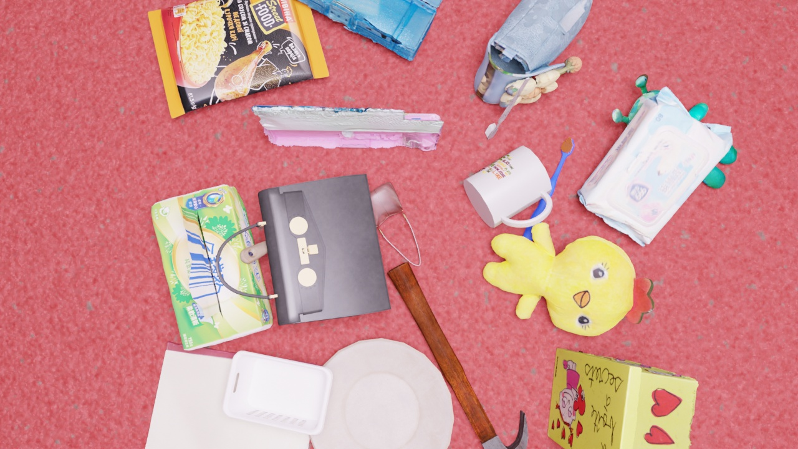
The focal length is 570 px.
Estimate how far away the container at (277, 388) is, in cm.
71.7
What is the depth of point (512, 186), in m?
0.72
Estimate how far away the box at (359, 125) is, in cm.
72.7
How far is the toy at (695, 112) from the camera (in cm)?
78.1
